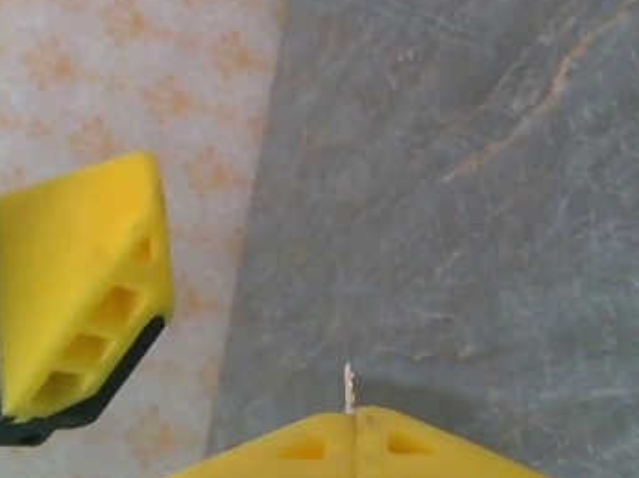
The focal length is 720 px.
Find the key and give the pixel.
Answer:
[349,386]

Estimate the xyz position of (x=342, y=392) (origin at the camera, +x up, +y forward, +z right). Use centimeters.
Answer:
(-9.9, 48.1, 1.6)

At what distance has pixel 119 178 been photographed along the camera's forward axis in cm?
16.0

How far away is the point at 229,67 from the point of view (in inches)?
32.44

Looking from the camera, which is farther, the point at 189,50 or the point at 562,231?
the point at 189,50

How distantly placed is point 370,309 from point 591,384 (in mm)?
196

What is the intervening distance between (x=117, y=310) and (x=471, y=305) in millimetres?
238

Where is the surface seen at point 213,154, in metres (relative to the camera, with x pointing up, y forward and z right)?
(0.096, 0.813, -0.118)

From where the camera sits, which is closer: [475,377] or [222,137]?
[475,377]

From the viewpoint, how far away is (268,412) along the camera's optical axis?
587 mm

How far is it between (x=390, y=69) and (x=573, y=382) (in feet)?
0.94

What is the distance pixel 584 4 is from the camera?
330 millimetres

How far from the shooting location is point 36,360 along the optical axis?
16.2 cm

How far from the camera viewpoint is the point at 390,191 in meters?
0.47

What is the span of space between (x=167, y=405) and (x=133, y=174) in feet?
2.17

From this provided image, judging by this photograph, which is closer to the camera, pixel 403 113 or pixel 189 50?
pixel 403 113

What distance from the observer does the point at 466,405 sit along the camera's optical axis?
0.36 metres

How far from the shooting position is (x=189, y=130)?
0.80 metres
